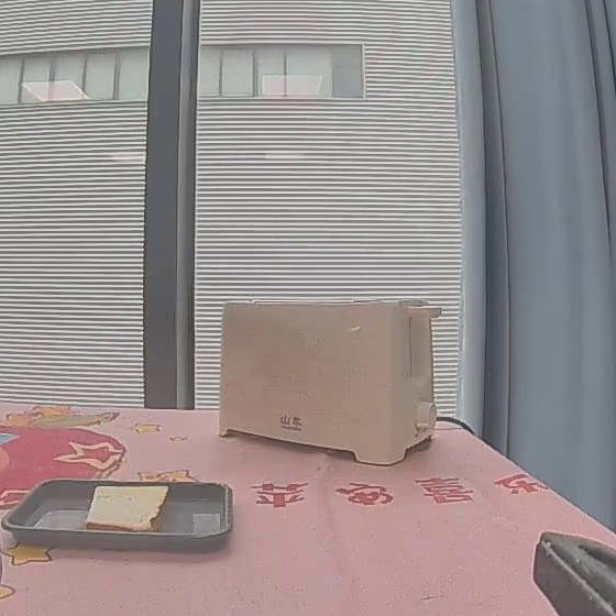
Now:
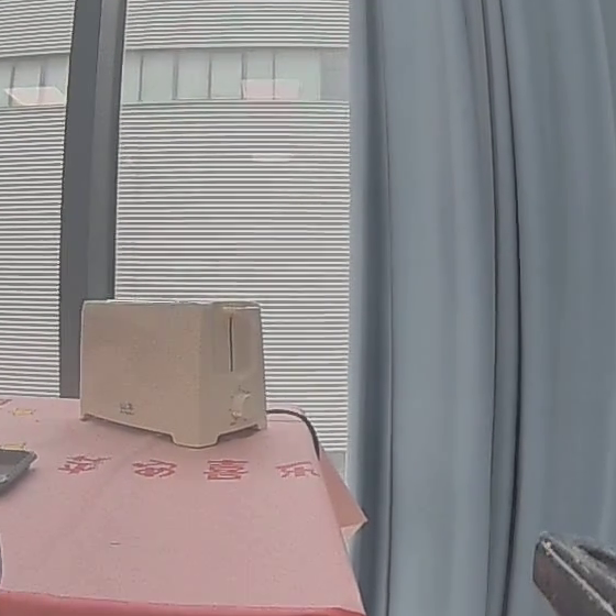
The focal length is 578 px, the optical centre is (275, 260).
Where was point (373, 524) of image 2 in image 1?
hidden
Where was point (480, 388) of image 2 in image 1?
[600, 389]
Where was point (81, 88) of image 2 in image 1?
[161, 75]
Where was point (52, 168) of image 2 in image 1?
[123, 162]
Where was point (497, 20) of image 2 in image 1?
[598, 13]
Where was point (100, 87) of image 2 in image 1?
[181, 74]
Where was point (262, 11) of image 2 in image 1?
out of view
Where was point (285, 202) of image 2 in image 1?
[378, 199]
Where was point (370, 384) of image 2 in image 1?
[484, 388]
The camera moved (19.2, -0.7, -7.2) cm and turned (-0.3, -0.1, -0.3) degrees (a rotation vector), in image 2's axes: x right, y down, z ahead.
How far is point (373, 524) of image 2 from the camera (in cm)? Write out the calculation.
Same point in image 1: hidden, so can't triangulate
Depth ≈ 104.0 cm
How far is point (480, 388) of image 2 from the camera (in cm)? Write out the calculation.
Same point in image 1: (600, 389)
Lens distortion: too large to triangulate
Depth ≈ 95.0 cm
